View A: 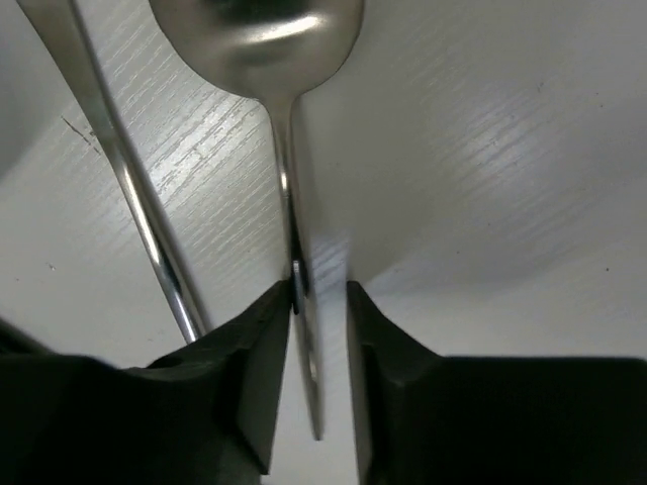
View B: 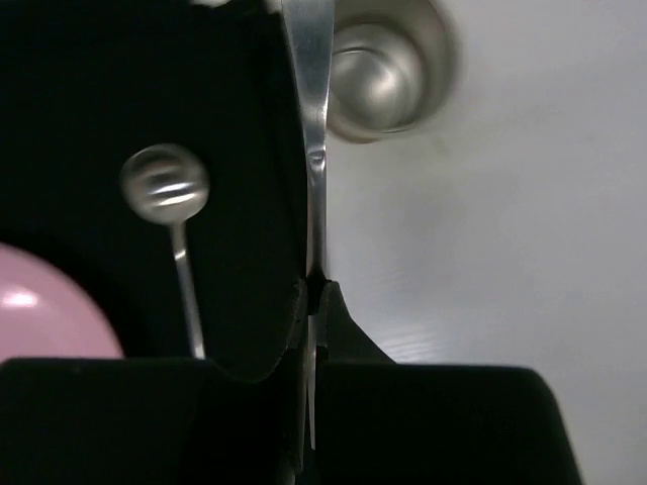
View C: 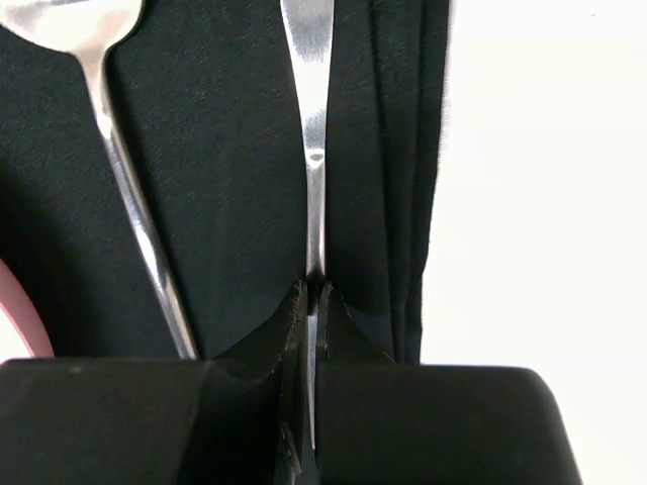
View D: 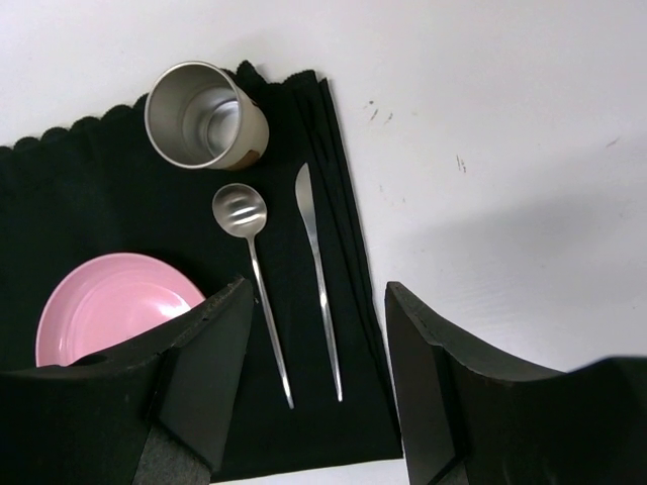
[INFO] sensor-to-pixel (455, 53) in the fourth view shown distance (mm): 341
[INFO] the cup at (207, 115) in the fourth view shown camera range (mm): 363
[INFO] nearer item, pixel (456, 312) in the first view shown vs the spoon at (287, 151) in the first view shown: spoon at (287, 151) in the first view shown
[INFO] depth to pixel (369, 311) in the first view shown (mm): 109
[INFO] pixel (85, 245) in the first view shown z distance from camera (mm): 139
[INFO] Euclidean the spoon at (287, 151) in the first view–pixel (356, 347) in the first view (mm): 61
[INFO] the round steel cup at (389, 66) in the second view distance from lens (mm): 276
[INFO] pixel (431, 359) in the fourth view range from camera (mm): 80
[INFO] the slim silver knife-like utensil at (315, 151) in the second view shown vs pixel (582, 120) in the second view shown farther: pixel (582, 120) in the second view shown
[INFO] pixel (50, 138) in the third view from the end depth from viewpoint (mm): 250
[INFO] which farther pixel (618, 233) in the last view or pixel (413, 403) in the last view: pixel (618, 233) in the last view
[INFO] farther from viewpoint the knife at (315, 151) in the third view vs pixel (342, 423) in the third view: knife at (315, 151) in the third view
